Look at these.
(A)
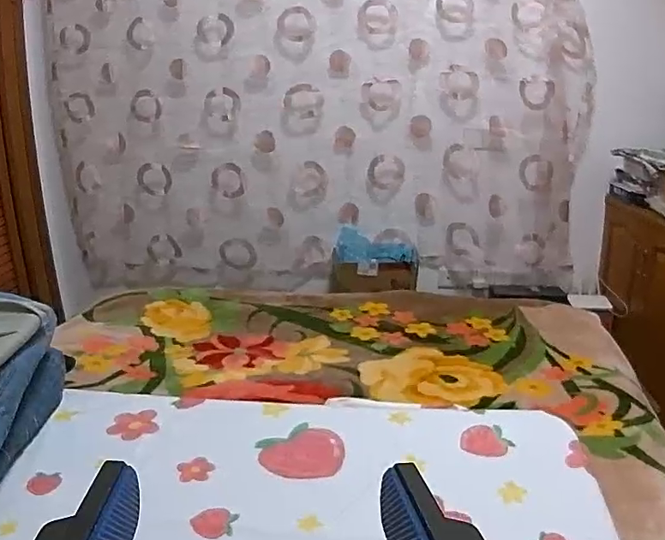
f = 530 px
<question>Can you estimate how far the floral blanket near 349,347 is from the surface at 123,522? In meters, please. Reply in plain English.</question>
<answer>About 1.17 metres.</answer>
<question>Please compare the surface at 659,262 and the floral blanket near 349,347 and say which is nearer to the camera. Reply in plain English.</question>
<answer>The floral blanket near 349,347 is the nearer one.</answer>
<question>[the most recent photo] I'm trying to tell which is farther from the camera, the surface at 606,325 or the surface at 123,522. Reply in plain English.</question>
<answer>The farther one is the surface at 606,325.</answer>
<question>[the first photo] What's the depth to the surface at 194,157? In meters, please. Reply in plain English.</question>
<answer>About 2.12 metres from the camera.</answer>
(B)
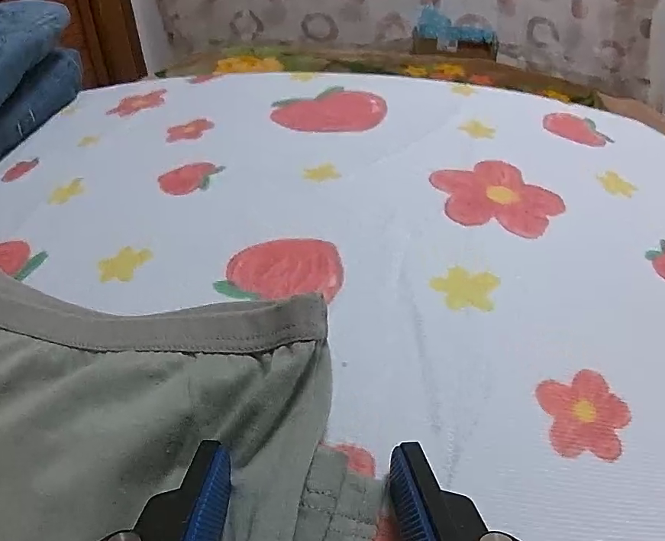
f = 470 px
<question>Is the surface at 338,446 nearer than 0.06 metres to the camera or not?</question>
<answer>no</answer>
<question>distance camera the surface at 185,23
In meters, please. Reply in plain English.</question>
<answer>Depth: 1.97 metres.</answer>
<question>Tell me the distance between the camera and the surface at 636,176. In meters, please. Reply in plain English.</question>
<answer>Roughly 0.26 metres from the viewpoint.</answer>
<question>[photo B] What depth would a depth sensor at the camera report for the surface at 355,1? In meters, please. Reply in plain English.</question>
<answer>Around 1.76 metres.</answer>
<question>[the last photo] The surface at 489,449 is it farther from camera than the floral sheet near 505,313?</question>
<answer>no</answer>
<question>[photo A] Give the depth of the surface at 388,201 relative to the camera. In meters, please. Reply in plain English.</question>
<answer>2.14 metres from the camera.</answer>
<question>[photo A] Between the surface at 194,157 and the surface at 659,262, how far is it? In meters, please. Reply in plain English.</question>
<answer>roughly 1.83 metres</answer>
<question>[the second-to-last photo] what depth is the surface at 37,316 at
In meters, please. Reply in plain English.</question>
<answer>Estimated at 0.49 metres.</answer>
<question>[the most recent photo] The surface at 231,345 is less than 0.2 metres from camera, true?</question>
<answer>yes</answer>
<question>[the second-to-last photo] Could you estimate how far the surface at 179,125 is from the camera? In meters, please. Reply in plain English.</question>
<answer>It's 2.09 metres away.</answer>
